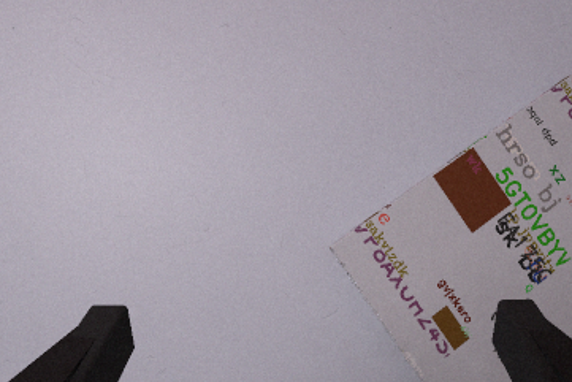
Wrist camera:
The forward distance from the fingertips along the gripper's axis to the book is 0.235 meters.
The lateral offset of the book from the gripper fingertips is 0.150 meters to the right.
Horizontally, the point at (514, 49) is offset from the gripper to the right.
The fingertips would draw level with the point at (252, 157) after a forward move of 0.257 meters.
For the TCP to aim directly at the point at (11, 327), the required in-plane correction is 0.207 meters to the left and 0.137 meters down.
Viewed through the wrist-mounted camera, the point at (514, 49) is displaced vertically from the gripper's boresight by 0.030 meters up.
